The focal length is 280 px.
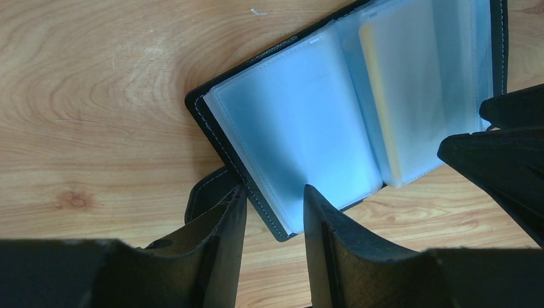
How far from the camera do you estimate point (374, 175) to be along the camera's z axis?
0.519 ft

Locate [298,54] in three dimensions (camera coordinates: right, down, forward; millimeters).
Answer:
(9, -45, 121)

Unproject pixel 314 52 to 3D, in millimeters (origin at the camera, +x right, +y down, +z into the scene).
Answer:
(17, -46, 122)

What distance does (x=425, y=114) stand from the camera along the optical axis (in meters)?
0.14

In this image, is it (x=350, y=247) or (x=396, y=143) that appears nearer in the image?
(x=350, y=247)

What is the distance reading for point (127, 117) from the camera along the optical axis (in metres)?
0.12

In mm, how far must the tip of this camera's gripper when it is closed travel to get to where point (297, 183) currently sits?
13

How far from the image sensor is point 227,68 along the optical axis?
125 mm

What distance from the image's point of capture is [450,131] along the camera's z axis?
151 millimetres

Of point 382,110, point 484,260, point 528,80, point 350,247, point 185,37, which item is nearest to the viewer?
point 484,260

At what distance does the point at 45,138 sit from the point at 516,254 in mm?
160

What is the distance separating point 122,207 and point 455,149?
16.7 cm

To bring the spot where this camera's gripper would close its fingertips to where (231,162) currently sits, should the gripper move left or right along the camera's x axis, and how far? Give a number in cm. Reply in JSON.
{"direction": "left", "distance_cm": 2.1}

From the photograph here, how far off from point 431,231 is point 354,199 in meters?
0.08

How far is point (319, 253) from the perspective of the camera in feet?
0.29

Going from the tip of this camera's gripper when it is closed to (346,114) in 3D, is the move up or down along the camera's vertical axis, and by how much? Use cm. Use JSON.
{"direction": "up", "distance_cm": 3.8}

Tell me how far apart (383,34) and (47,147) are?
0.16 metres

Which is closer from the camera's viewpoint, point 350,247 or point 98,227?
point 350,247

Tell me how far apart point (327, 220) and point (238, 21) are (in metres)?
0.09

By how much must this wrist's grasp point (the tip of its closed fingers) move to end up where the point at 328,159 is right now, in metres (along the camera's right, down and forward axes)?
(0.029, -0.016, -0.003)

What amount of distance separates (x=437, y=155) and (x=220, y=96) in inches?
4.41

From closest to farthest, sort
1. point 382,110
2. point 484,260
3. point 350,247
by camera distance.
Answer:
point 484,260 → point 350,247 → point 382,110

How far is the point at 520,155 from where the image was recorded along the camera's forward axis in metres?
0.10

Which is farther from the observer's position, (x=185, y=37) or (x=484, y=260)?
(x=185, y=37)

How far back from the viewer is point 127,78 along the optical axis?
119mm

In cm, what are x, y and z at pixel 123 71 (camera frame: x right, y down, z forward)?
(-6.5, -3.6, 11.7)

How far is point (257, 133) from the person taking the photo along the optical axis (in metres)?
0.13
